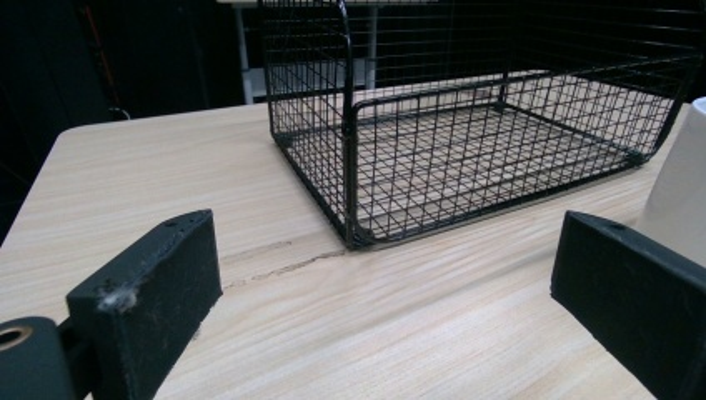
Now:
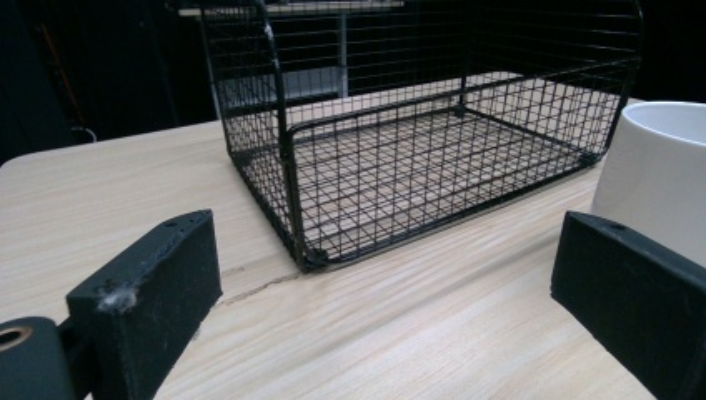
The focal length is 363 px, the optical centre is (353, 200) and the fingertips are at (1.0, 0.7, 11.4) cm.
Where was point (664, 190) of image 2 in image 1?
out of view
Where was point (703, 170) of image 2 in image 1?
out of view
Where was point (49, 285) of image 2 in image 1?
[94, 249]
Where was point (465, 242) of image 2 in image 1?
[509, 231]
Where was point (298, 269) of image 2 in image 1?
[345, 246]
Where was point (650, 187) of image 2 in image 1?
out of view
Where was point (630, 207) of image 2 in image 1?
[688, 210]
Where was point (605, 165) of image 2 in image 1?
[663, 164]
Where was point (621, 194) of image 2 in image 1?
[680, 195]
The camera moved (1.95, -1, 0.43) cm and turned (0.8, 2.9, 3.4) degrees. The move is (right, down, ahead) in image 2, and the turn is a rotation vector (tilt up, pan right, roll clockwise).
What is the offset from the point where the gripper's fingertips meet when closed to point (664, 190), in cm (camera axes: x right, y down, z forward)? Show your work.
Match in image 1: out of view, so can't triangulate
Depth ~ 15.9 cm
Right of the camera ~ 13.8 cm
Down from the camera ~ -0.5 cm
Offset = (right, down, depth) - fingertips = (13.8, -0.5, 15.9) - (1.0, 0.7, 11.4) = (12.8, -1.2, 4.5) cm
Is that point where the fingertips would close? no
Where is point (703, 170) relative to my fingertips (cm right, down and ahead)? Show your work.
Match in image 1: out of view, so can't triangulate
Depth ~ 14.7 cm
Right of the camera = (x - centre x) * depth / focal length = (703 - 353) * 14.7 / 363 = 14.2 cm
Down from the camera = (y - centre y) * depth / focal length = (170 - 200) * 14.7 / 363 = -1.2 cm
Offset = (right, down, depth) - fingertips = (14.2, -1.2, 14.7) - (1.0, 0.7, 11.4) = (13.2, -1.9, 3.3) cm
Is that point where the fingertips would close? no
